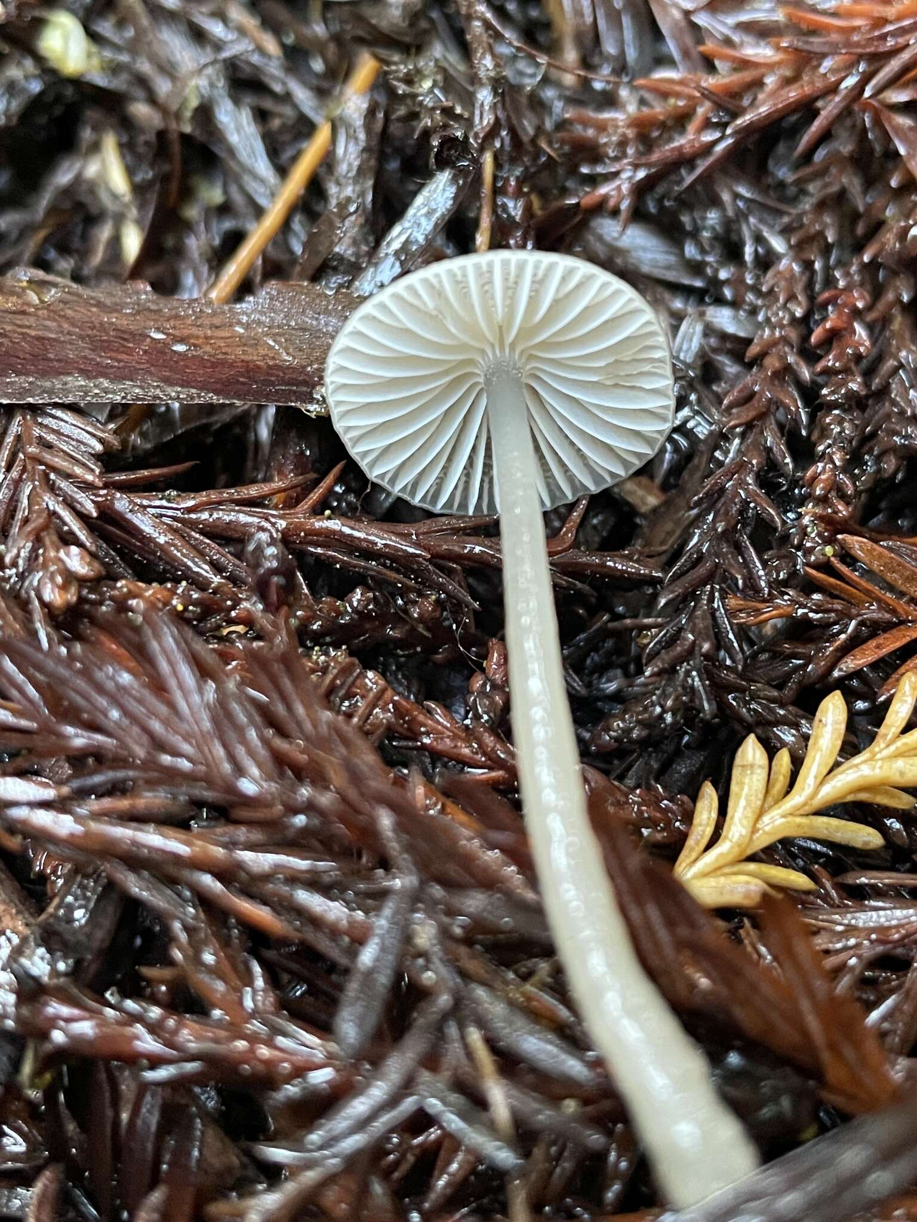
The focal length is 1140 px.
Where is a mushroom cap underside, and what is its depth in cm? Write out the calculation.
Location: (455, 353)
Edges: (325, 390), (670, 363)
Apparent size = √((670 − 325)² + (390 − 363)²) = 346 px
Physical size ≈ 1.8 cm
Distance = focal length × physical size / apparent size = 1140 × 1.8 / 346 = 5.9 cm
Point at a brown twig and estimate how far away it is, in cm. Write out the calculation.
Location: (288, 192)
Edges: (217, 299), (373, 58)
Apparent size = √((373 − 217)² + (299 − 58)²) = 287 px
Physical size ≈ 1.7 cm
Distance = focal length × physical size / apparent size = 1140 × 1.7 / 287 = 6.8 cm
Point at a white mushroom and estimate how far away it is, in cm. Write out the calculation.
Location: (531, 449)
Edges: (465, 258), (677, 1204)
Apparent size = √((677 − 465)² + (1204 − 258)²) = 969 px
Physical size ≈ 4.6 cm
Distance = focal length × physical size / apparent size = 1140 × 4.6 / 969 = 5.4 cm
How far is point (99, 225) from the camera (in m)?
0.07
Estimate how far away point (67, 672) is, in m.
0.04
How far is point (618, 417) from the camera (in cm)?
6.0
